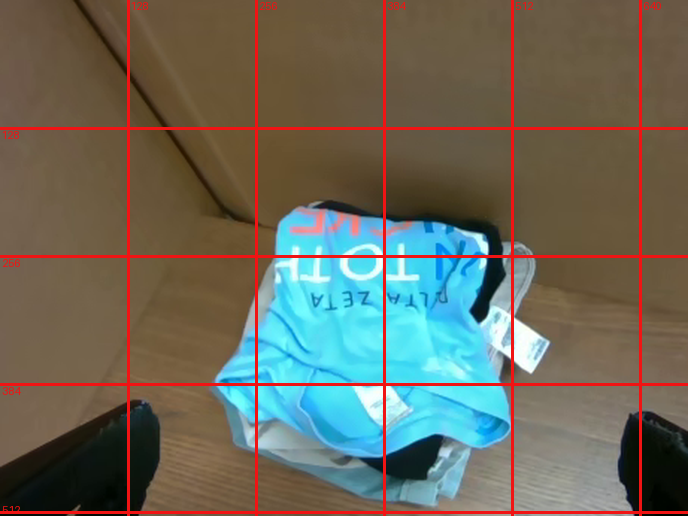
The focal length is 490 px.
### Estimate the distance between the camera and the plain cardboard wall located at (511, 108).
34.6 cm

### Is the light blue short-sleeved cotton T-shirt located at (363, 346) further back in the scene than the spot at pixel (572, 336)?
no

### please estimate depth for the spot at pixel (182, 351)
59.5 cm

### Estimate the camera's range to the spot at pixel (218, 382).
43.3 cm

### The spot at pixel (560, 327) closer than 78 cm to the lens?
yes

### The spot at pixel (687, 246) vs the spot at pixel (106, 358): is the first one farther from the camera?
no

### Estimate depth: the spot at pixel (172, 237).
65.7 cm

